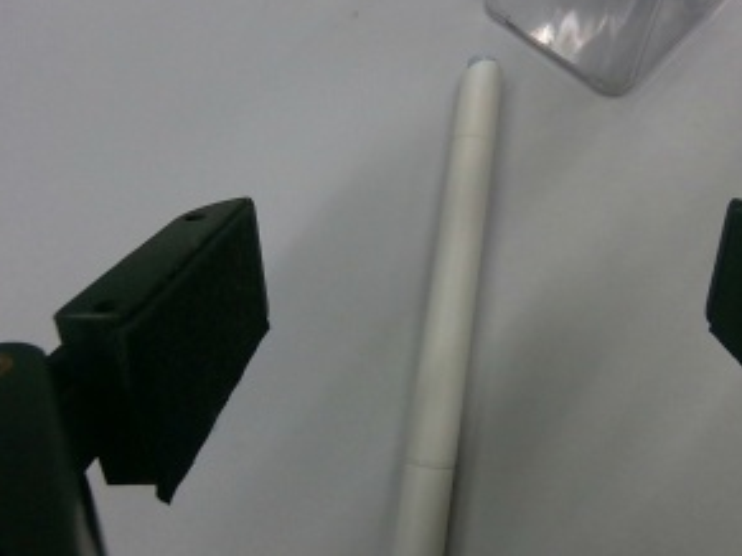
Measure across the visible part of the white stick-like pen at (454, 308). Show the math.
Actual size ~ 1.2 cm
Edges: (430, 305), (473, 311)
Apparent size = sqrt((473 - 430)**2 + (311 - 305)**2) = 43 px
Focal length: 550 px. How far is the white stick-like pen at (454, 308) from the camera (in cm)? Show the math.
Distance from the camera = focal length * actual size / apparent size = 550 * 1.2 / 43 = 15.3 cm
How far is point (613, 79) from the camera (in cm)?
17.3
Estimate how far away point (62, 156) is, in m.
0.198
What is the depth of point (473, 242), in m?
0.157
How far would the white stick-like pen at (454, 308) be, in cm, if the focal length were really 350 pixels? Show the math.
Distance from the camera = focal length * actual size / apparent size = 350 * 1.2 / 43 = 9.8 cm
